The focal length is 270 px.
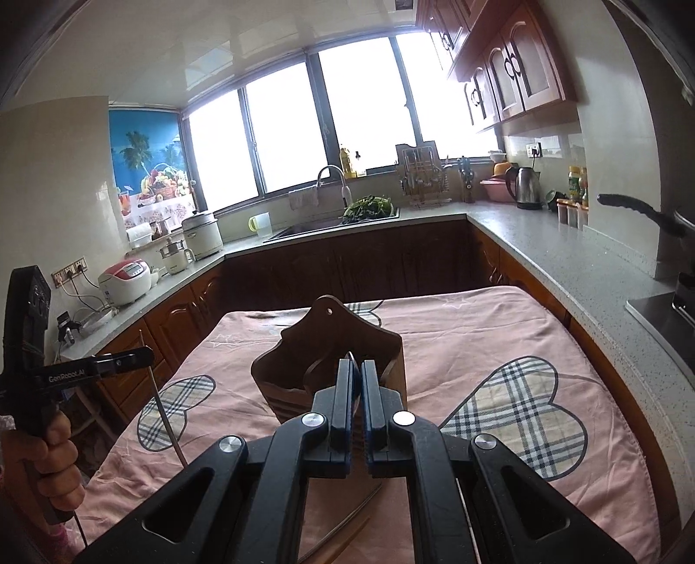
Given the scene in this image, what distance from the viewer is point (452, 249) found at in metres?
1.288

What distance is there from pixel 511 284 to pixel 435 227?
609mm

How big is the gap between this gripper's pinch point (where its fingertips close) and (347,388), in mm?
31

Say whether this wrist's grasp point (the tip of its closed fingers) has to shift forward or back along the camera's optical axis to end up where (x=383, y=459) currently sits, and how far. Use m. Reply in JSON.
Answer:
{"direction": "back", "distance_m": 0.063}

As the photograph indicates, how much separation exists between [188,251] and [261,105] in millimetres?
1398

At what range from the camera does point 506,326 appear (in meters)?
0.436

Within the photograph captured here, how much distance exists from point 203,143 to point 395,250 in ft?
6.956

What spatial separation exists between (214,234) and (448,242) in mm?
1495

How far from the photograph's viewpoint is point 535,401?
270 millimetres

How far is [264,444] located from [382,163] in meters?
2.064

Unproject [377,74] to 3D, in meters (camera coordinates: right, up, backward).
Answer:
(0.187, 1.717, -1.522)

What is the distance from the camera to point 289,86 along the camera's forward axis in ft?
5.399

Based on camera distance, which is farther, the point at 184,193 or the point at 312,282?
the point at 184,193

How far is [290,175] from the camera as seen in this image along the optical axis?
78.81 inches

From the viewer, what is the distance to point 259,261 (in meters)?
1.512

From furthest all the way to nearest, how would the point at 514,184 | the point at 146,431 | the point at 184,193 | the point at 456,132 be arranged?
1. the point at 184,193
2. the point at 456,132
3. the point at 514,184
4. the point at 146,431

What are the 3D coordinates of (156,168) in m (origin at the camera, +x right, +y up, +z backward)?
(-1.639, 1.080, -1.581)

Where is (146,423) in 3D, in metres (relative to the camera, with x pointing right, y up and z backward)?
(-0.396, -0.240, -0.353)

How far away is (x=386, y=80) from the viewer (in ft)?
5.034

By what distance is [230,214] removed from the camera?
202.4cm

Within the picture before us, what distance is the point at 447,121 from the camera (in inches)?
63.19

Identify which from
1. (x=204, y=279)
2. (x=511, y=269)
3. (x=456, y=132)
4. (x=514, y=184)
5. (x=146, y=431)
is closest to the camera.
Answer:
(x=146, y=431)

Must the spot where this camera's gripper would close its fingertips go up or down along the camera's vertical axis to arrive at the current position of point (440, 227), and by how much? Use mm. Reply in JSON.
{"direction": "up", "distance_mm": 386}

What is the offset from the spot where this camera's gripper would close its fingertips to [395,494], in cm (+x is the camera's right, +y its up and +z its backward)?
(4.4, -17.3, -9.6)

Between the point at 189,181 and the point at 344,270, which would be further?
the point at 189,181

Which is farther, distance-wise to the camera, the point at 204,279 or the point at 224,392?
the point at 204,279

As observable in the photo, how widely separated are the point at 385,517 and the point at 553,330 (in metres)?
0.405
